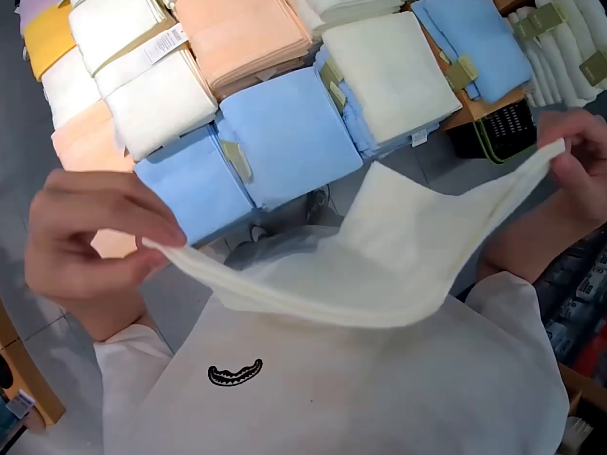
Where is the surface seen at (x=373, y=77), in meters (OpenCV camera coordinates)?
(0.098, -0.209, 0.368)

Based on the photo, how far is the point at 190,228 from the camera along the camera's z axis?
0.50 meters

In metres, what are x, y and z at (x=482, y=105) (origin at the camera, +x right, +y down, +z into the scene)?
(0.293, -0.201, 0.391)

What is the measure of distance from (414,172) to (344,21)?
5.231 feet

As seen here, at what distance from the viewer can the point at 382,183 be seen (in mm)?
420

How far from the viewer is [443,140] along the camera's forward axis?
68.56 inches

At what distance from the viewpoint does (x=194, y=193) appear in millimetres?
497

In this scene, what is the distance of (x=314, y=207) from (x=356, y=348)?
1170mm

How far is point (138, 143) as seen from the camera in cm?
41.6

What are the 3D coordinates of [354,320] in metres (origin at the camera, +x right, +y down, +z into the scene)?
(0.027, 0.047, 0.146)

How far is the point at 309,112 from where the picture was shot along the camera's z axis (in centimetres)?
42.5

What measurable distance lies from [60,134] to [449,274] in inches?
27.15

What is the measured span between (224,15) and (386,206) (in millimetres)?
380

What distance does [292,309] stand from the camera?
0.486ft

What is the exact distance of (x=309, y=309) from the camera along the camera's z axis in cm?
14.8

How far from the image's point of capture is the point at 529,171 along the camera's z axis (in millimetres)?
142
